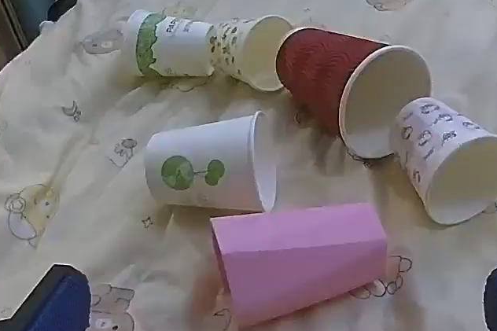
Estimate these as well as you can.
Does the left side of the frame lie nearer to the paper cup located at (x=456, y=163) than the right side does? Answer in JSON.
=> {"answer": "no"}
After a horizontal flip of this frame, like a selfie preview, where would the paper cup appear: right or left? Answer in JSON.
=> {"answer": "left"}
